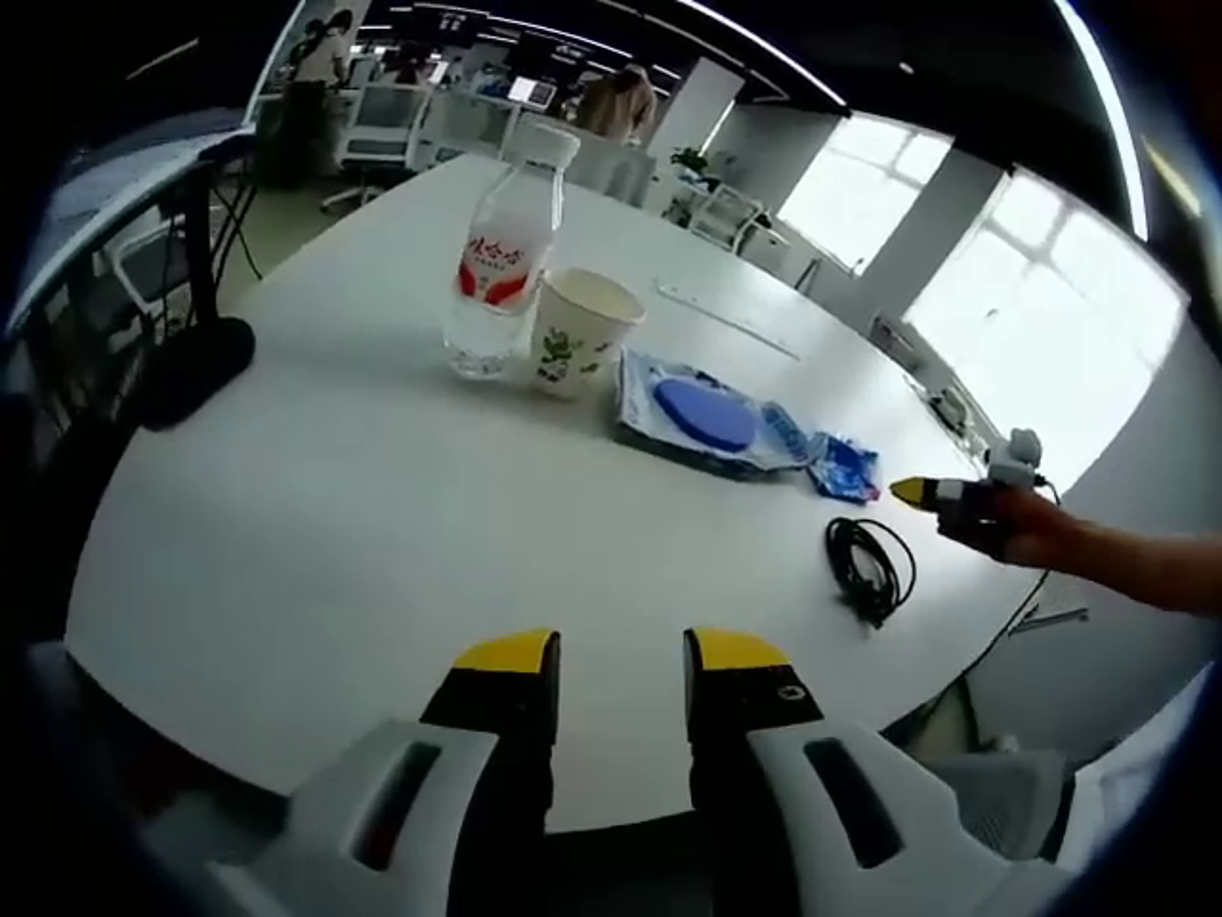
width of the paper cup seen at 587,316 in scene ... 6 cm
